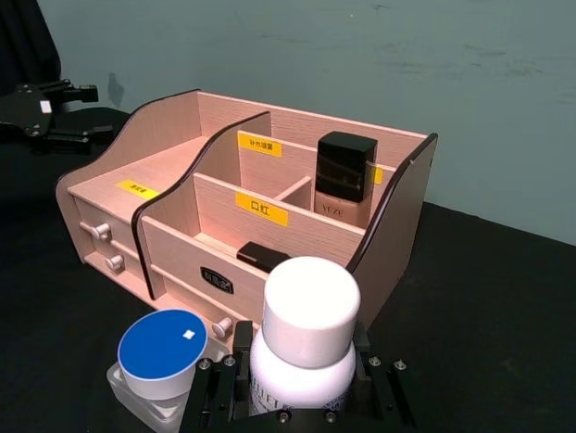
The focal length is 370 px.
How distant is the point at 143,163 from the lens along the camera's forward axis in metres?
0.378

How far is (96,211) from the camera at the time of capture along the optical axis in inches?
12.64

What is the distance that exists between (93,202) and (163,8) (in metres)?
0.470

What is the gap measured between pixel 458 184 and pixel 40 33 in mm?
977

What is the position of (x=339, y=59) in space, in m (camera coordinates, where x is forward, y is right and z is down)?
(0.480, 0.068, -0.206)

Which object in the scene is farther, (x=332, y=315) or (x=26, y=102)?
(x=26, y=102)

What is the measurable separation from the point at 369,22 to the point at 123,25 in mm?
516

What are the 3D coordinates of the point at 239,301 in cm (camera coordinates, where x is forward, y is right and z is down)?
(24.7, -3.3, 5.8)

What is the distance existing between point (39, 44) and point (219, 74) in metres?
0.568

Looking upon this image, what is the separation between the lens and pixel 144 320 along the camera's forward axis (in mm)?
237

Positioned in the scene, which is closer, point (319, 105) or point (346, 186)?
point (346, 186)

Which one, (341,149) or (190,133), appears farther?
(190,133)

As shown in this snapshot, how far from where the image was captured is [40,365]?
26.8 cm

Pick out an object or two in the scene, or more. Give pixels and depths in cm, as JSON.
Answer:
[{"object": "bottle", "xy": [309, 311], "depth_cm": 11.9}]

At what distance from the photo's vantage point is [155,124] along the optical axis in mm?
390

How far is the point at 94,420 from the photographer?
23.4 centimetres

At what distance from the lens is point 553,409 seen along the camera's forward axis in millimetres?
244

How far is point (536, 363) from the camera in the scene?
0.895 feet
